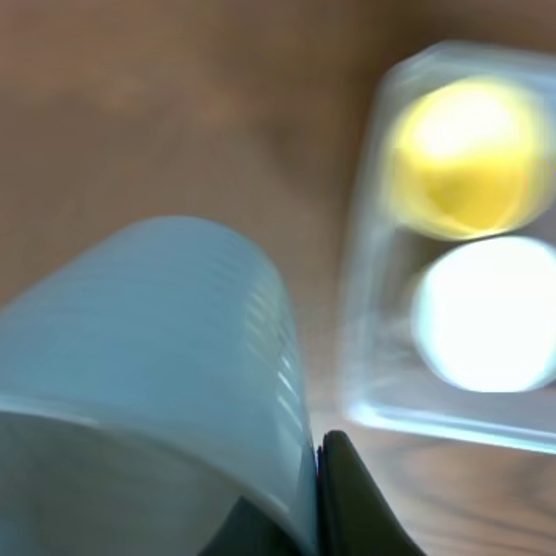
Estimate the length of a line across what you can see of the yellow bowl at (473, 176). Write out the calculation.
Actual size ≈ 7.9 cm
Edges: (474, 77), (474, 237)
Apparent size = 237 - 77 = 160 px
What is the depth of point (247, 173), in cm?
34.0
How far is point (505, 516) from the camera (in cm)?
35.2
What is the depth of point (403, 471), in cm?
34.9
